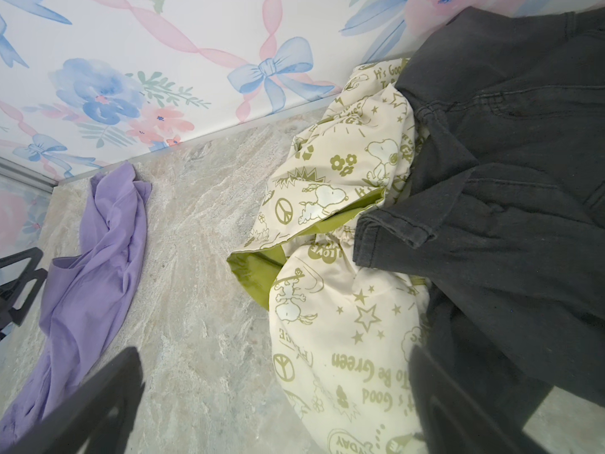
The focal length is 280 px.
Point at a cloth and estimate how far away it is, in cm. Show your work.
Pixel: (91, 284)
Endpoints: (41, 298), (119, 329)
Span in the image = √((119 - 41)² + (329 - 298)²) = 84 px
Physical span ≈ 14.7 cm
Depth = focal length × physical span / span in the image = 280 × 14.7 / 84 = 49.0 cm
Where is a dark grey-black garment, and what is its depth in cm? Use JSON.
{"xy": [546, 223], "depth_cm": 25.0}
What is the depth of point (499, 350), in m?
0.25
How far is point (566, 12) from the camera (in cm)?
34.5
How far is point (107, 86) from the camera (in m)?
0.48
